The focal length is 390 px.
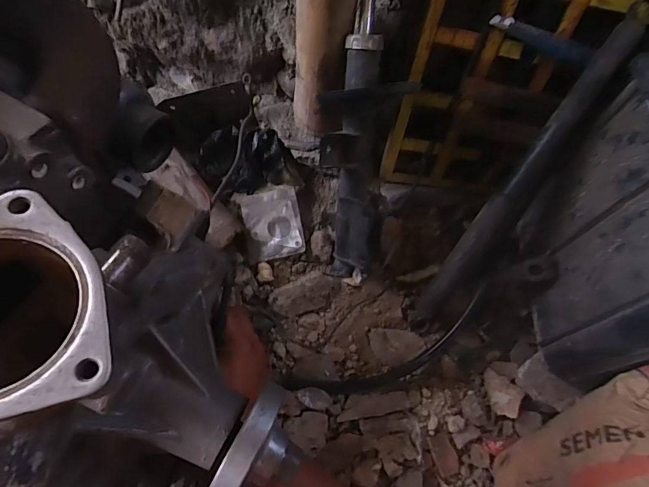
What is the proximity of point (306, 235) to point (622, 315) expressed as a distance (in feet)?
1.695

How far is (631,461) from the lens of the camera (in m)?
0.422

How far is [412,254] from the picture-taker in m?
0.760

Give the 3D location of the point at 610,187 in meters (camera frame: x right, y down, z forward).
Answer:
(0.420, -0.082, 0.566)

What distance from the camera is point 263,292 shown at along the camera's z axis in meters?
0.735

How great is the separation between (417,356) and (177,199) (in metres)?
0.521

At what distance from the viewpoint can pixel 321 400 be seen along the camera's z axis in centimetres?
63.9

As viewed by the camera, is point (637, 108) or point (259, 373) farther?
point (637, 108)

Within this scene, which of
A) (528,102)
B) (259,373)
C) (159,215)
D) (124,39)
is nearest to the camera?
(159,215)

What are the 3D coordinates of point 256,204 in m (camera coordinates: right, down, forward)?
(-0.134, -0.077, 0.779)

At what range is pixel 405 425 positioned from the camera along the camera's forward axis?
63.9 centimetres

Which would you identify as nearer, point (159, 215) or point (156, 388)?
point (156, 388)

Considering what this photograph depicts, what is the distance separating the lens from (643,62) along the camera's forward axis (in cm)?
54.3

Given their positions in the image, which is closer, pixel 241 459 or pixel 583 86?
pixel 241 459

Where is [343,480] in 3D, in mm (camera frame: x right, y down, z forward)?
(29, 362, 608)

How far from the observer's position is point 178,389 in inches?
8.90

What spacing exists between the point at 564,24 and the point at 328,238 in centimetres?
52.7

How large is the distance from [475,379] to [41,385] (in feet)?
2.264

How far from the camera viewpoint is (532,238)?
28.29 inches

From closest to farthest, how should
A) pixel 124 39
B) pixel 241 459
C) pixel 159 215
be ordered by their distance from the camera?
pixel 241 459 → pixel 159 215 → pixel 124 39

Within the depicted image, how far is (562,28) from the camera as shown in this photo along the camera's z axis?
24.15 inches

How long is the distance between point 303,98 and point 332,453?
59.0cm

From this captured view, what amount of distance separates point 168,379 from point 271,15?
70.8 cm
